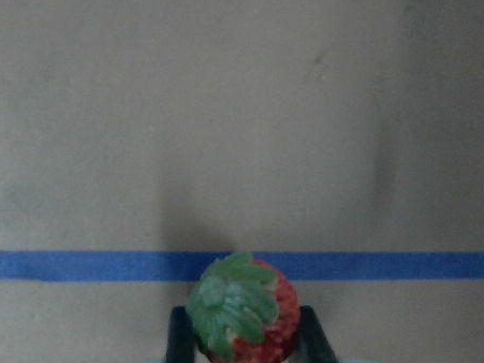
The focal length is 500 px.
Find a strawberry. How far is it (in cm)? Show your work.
Pixel: (242, 305)
Endpoints: (196, 285), (293, 347)
Size in pixels = sqrt((293 - 196)^2 + (347 - 285)^2) = 115 px
Real size: about 3.1 cm
Depth = focal length * real size / size in pixels = 500 * 3.1 / 115 = 13.5 cm
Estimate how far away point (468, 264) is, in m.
0.171
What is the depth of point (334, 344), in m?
0.170
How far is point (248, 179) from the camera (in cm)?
15.6
